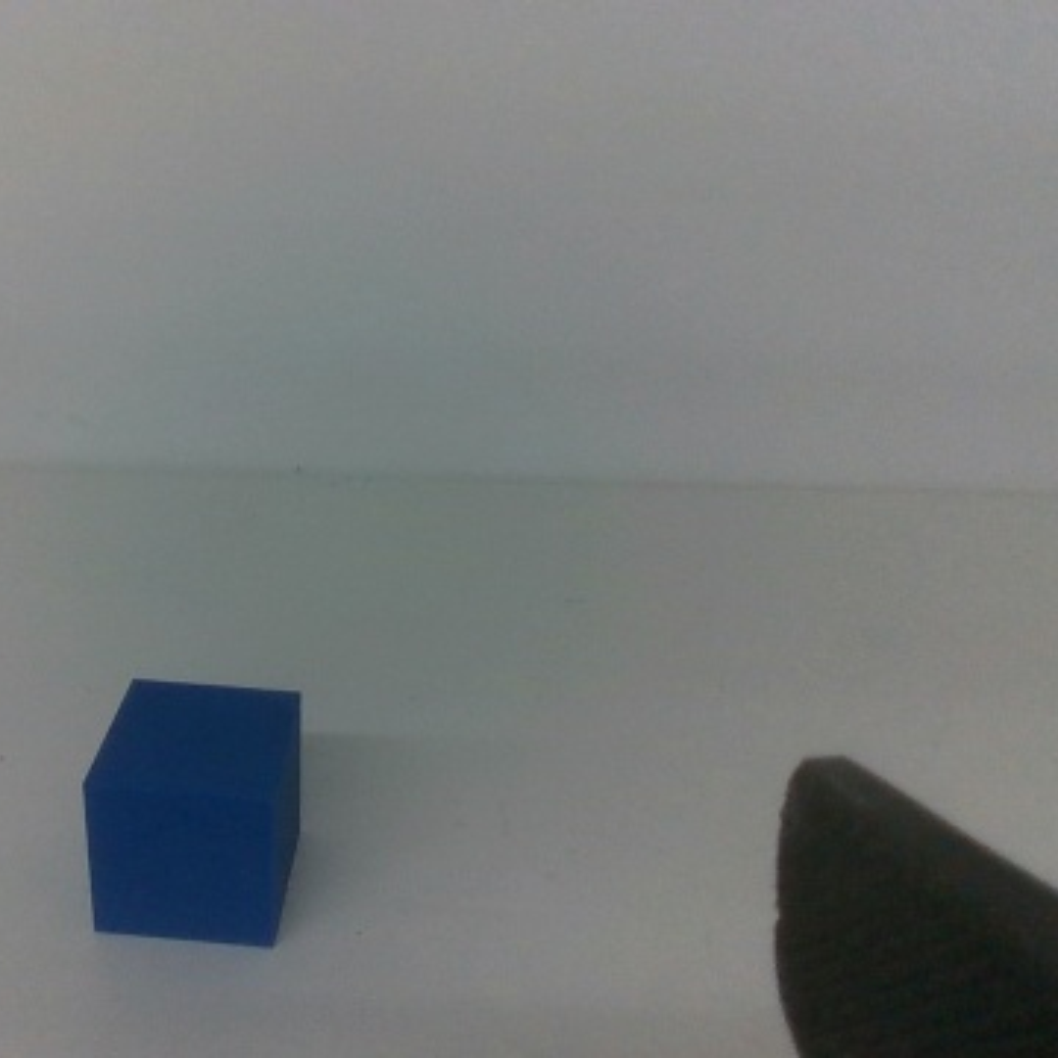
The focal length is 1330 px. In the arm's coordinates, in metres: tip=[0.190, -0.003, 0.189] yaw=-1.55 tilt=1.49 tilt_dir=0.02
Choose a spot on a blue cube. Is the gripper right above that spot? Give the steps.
Blue cube: pixel (195, 809)
Going straight down, the gripper lands: below the image
Gap right in the image ≈ -0.033 m
Gap up in the image ≈ 0.181 m
Image right, in the arm's axes = (cos(yaw), sin(yaw)) = (cos(-1.55), sin(-1.55)) = (0.021, -1.000)
Image up, in the arm's axes = (-sin(yaw), cos(yaw)) = (1.000, 0.021)
Move = gap right × image right + gap up × image up = -0.033 × (0.021, -1.000) + 0.181 × (1.000, 0.021) = (0.180, 0.037) m
Target = tip + move = (0.190, -0.003) + (0.180, 0.037) = (0.370, 0.034) m
Distance to move = √(0.180² + 0.037²) = 0.184 m
Lined up (within 0.02 m)? 0.184 ≥ 0.02, so no
